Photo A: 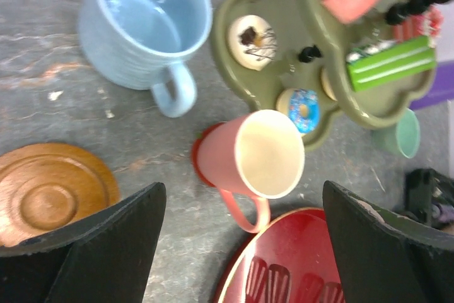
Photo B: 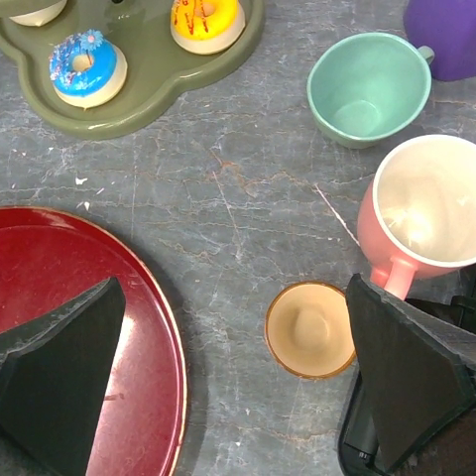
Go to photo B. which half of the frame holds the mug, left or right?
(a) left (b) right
b
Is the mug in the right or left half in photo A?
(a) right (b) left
b
